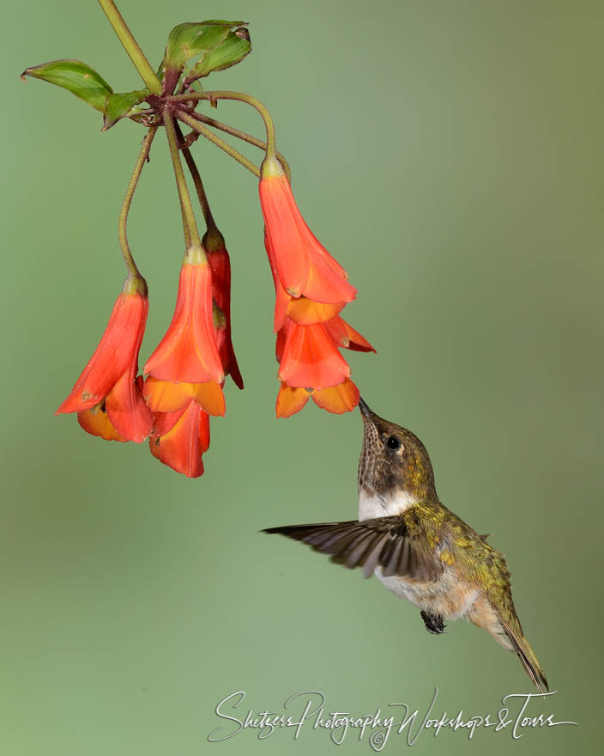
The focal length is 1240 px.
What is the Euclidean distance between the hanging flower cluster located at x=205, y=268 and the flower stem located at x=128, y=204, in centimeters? 2.2 cm.
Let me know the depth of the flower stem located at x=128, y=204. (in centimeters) 24.9 cm.
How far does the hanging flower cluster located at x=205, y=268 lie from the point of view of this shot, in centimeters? 26.0 cm.
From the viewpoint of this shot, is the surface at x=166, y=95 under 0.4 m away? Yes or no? Yes.
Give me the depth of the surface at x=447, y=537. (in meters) 0.383 m.
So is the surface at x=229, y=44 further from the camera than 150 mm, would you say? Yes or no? Yes.
